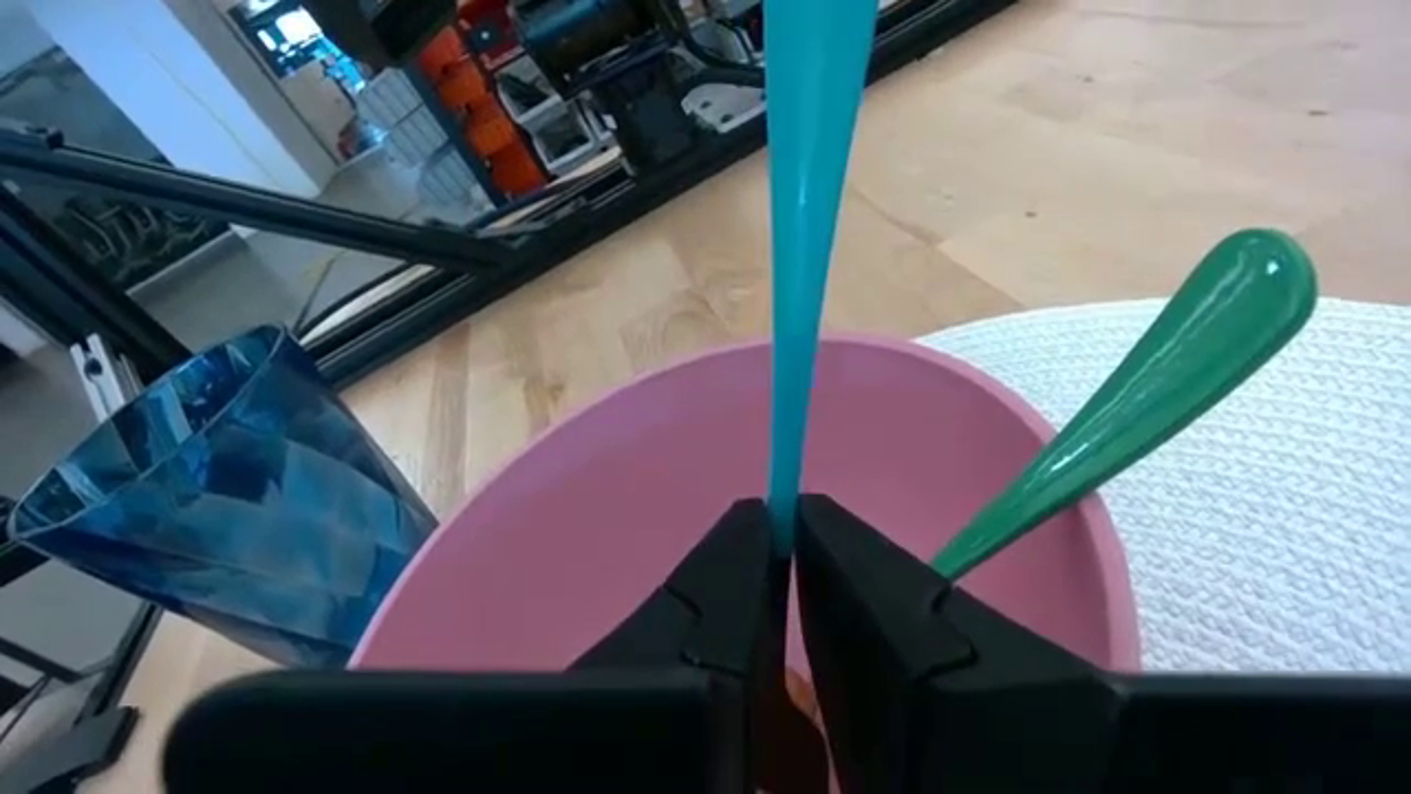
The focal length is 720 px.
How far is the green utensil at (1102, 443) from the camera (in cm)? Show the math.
Physical size ≈ 5.8 cm
Edge pixels: (989, 557), (1299, 246)
Size in pixels = √((1299 - 989)² + (557 - 246)²) = 439 px
Depth = focal length · physical size / size in pixels = 720 · 5.8 / 439 = 9.5 cm
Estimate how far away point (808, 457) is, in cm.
17.6
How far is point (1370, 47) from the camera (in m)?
0.276
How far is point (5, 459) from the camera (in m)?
3.096
